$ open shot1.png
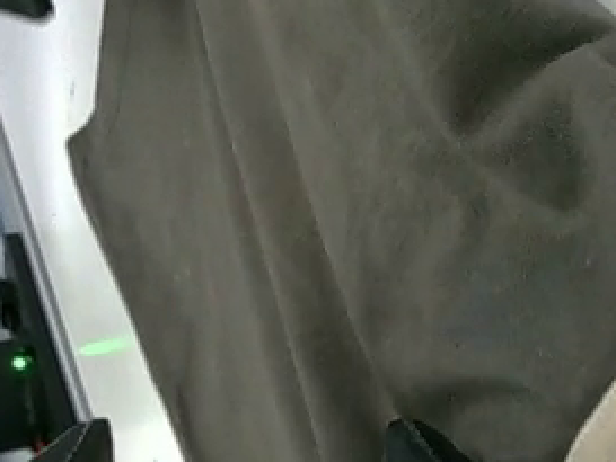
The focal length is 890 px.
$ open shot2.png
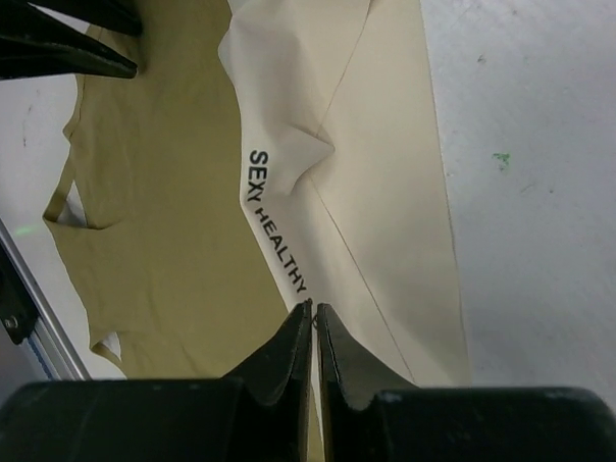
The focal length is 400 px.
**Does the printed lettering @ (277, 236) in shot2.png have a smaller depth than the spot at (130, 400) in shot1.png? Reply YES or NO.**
YES.

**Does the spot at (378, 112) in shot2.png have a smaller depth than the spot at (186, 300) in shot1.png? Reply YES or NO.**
YES.

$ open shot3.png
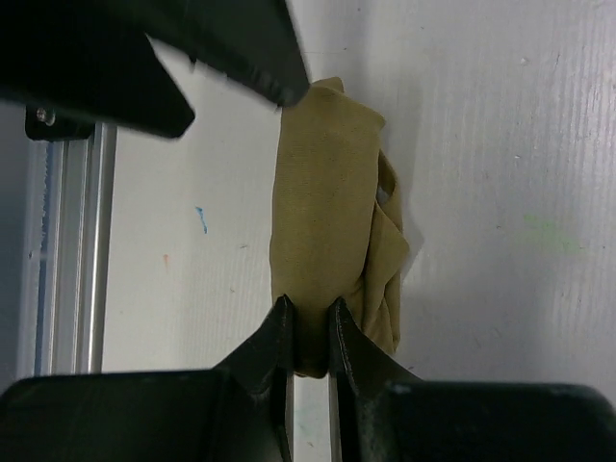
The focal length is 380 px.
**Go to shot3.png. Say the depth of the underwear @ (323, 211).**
Approximately 12.7 centimetres.

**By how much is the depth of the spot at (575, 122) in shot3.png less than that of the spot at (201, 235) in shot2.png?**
10.2 centimetres.

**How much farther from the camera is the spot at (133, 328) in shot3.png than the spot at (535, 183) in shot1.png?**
13.2 centimetres.

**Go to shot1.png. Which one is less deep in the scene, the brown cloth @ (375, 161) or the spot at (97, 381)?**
The brown cloth @ (375, 161).

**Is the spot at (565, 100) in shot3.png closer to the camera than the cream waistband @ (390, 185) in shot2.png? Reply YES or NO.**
YES.

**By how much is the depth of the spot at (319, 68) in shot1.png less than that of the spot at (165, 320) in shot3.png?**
8.4 centimetres.

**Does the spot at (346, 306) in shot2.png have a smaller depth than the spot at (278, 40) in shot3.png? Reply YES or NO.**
NO.

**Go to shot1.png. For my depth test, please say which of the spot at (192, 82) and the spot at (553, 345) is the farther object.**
The spot at (192, 82).

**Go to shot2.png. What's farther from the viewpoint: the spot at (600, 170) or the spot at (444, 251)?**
The spot at (444, 251).

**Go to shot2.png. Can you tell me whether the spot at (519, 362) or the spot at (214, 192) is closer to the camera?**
The spot at (519, 362).

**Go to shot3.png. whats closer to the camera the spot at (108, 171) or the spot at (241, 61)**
The spot at (241, 61).

